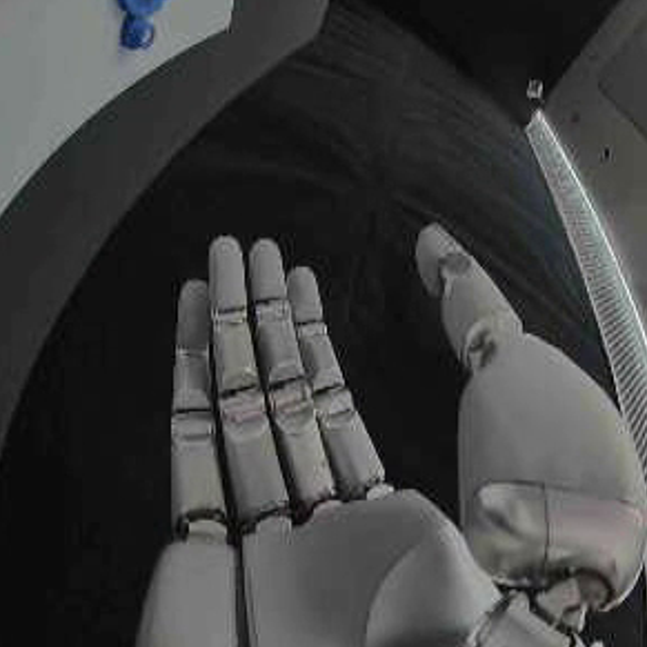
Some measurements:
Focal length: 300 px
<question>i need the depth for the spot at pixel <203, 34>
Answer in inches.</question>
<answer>About 10.2 in.</answer>
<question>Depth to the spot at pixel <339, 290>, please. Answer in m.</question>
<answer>I'd estimate 0.738 m.</answer>
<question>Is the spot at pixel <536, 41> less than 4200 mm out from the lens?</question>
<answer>yep</answer>
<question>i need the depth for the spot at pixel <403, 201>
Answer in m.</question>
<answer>Maybe 0.988 m.</answer>
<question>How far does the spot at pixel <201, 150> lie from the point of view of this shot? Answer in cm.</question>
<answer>Roughly 80.4 cm from the viewpoint.</answer>
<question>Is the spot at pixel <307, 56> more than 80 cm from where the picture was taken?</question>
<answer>yep</answer>
